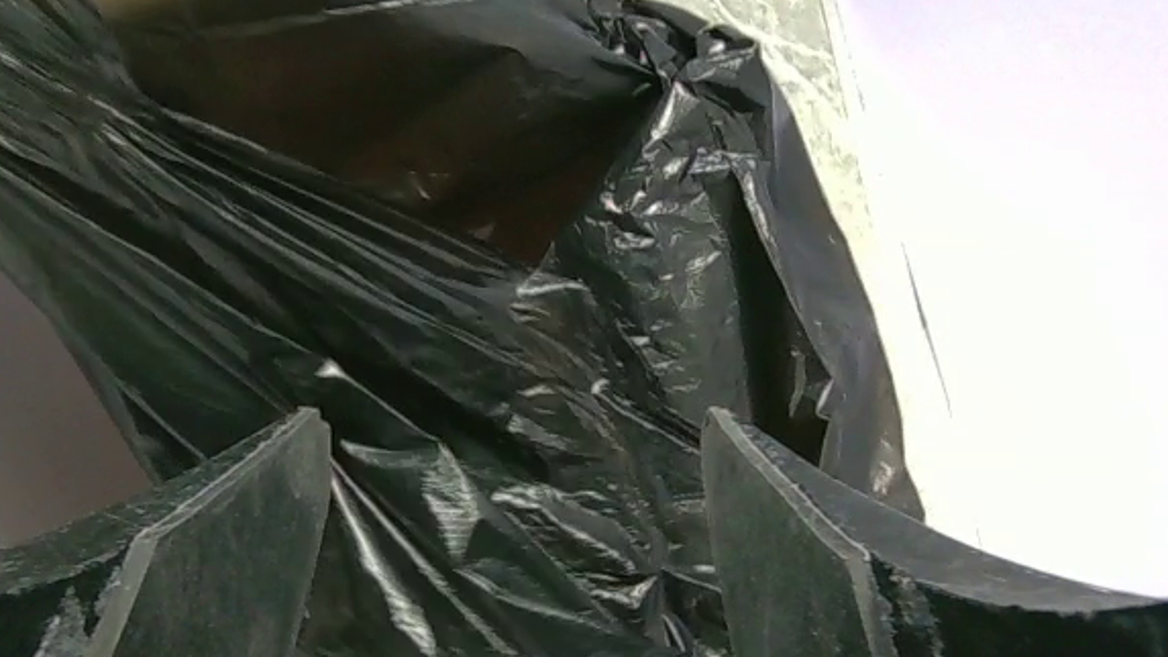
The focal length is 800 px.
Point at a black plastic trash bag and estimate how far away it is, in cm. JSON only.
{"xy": [514, 596], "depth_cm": 17.2}
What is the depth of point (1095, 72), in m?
0.440
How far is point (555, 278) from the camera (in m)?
0.183
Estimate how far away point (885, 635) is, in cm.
7.0
